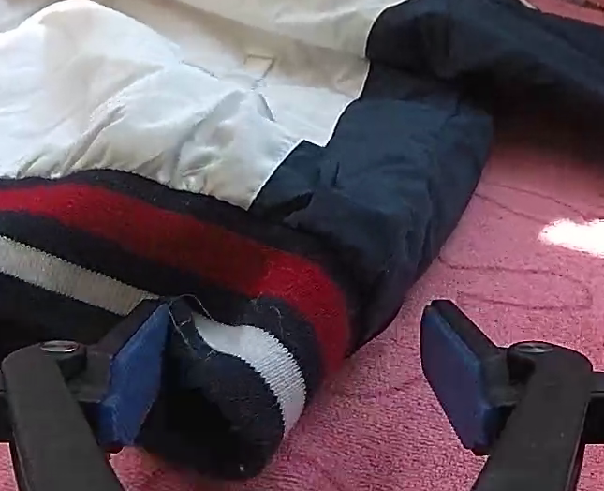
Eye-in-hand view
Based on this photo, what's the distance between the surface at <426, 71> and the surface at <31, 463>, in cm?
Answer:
27.6 cm
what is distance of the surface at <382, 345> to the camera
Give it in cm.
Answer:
19.9 cm
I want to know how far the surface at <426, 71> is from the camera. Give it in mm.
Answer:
310 mm
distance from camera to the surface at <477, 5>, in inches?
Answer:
12.3 in
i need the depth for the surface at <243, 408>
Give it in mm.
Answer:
137 mm
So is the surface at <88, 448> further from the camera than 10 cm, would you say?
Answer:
no
